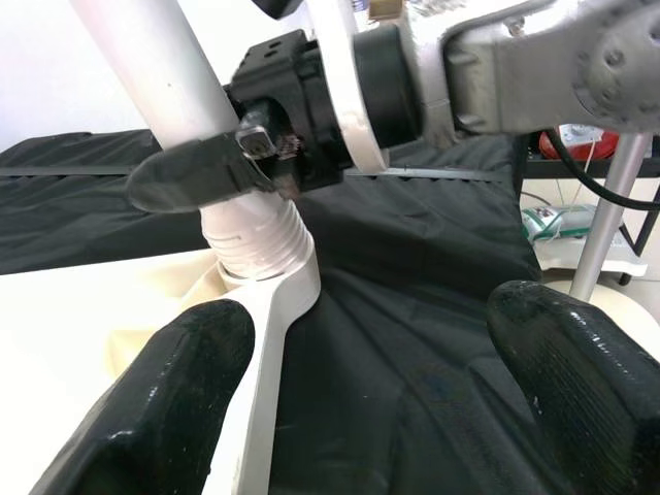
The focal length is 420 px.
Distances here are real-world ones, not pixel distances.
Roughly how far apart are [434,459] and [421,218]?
0.173 metres

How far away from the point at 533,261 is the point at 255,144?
0.652ft

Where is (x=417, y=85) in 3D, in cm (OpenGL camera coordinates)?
(2.9, 5.7, -14.9)

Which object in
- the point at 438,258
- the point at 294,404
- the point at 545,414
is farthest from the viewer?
the point at 438,258

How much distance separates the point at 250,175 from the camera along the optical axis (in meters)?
0.179

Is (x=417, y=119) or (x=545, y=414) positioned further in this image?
(x=417, y=119)

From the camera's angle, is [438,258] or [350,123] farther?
[438,258]

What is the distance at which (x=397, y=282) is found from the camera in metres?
0.269

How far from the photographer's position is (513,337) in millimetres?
89

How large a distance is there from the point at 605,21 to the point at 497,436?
16.8 cm

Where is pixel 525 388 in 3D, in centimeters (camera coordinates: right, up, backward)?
(3.8, -2.8, -8.3)

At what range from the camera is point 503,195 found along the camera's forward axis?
33.0 cm

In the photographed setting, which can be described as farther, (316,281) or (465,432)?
(316,281)

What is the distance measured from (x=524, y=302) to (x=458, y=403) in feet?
0.447

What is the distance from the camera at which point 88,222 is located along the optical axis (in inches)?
15.04

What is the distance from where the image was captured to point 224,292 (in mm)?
241

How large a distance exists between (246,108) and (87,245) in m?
0.253

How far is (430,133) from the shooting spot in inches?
6.46

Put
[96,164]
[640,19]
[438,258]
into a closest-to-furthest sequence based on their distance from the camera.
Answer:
[640,19], [438,258], [96,164]

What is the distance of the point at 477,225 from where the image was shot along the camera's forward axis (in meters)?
0.300

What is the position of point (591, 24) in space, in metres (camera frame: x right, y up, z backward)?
(0.075, 0.065, -0.123)

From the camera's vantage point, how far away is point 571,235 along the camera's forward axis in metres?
1.030

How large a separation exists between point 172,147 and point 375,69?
0.320 feet
